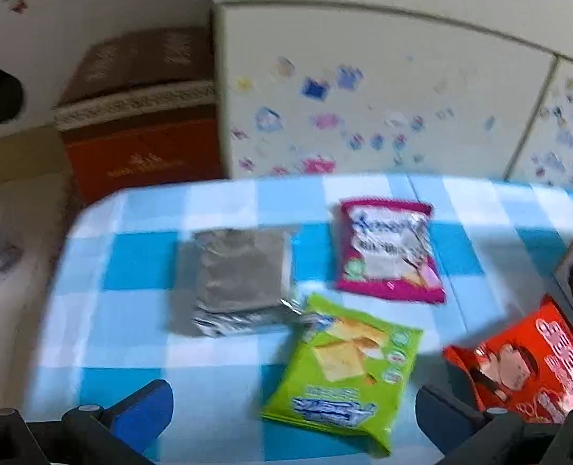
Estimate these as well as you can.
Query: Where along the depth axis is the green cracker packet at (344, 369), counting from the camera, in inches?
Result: The camera is 7.6 inches from the green cracker packet at (344, 369).
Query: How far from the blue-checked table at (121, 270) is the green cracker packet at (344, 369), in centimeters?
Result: That's roughly 16.4 centimeters.
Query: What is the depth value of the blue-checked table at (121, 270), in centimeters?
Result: I'd estimate 25.4 centimeters.
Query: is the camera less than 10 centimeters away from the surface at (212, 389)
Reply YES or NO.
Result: NO
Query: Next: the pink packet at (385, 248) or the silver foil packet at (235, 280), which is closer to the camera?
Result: The silver foil packet, it seems.
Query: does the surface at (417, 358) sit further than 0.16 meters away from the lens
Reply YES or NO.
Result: YES
